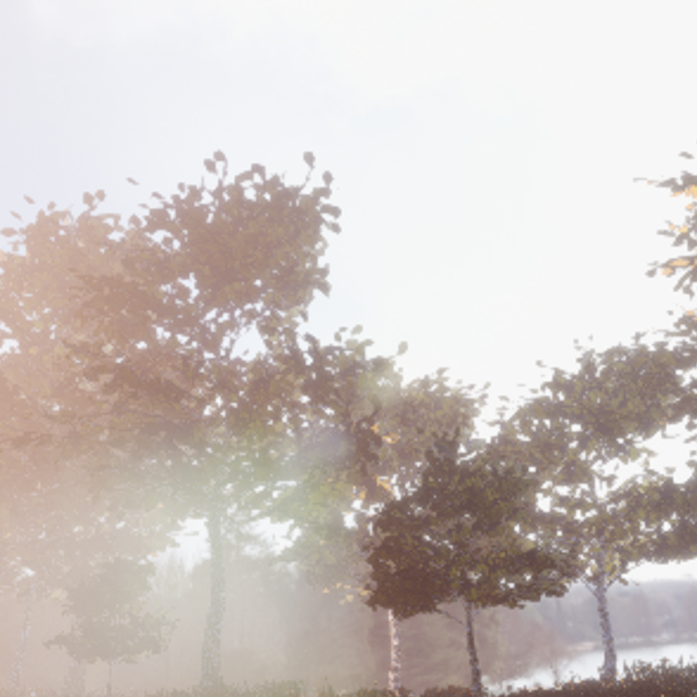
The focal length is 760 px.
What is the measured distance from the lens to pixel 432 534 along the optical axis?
78.9ft

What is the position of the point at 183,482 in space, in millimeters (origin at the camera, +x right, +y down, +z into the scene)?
(-7807, 6523, 35637)

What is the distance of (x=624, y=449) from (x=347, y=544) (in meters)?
17.6

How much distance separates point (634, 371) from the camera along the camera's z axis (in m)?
42.3

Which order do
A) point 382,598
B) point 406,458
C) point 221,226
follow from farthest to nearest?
point 406,458 → point 221,226 → point 382,598

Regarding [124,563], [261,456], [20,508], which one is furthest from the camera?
[20,508]

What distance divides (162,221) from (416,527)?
2144 centimetres

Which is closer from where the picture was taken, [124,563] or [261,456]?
[261,456]

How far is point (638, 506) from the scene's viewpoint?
3818cm

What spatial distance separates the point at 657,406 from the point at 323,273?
20230 mm

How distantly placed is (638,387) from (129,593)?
29.7 m

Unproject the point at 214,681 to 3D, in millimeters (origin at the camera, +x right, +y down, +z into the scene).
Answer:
(-6514, 16350, 35685)

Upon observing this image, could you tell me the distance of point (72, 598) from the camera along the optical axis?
39902mm

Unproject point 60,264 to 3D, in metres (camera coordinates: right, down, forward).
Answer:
(-19.76, -5.47, 52.99)

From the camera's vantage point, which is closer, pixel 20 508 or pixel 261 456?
pixel 261 456

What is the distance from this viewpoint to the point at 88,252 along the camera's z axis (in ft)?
176

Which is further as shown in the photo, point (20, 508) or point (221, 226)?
point (20, 508)

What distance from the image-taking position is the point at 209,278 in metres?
38.5

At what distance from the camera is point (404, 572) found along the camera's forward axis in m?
22.7

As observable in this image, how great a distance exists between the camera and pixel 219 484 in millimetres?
35116

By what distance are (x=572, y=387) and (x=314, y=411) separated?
1924cm

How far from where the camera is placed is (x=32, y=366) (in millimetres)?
57787

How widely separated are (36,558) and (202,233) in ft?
95.3
